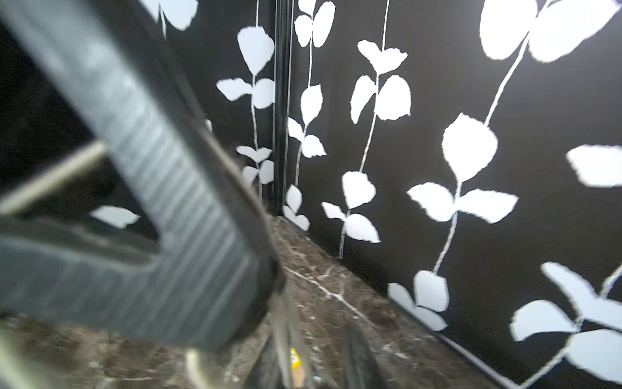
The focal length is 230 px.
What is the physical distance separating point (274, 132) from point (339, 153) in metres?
0.246

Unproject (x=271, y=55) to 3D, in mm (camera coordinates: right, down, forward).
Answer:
(-107, -356, 641)

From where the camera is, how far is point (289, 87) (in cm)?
67.2

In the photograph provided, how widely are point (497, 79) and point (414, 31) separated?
158mm

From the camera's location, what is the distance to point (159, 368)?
0.366 m

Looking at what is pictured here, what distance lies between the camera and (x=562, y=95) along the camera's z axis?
0.984 feet

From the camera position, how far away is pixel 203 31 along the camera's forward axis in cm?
52.0

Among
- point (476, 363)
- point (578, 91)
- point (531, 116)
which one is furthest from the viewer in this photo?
point (476, 363)

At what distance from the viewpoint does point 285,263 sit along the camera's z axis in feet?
1.975

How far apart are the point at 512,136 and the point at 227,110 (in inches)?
23.69

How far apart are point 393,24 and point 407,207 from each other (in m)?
0.333

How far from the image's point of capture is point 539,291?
1.173ft

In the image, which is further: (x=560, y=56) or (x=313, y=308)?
(x=313, y=308)

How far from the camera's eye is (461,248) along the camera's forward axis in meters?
0.430

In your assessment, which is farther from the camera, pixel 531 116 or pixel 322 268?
pixel 322 268

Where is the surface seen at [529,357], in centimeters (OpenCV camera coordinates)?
(38.4, 26.6, 38.5)

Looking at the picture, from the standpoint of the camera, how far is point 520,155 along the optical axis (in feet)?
1.123
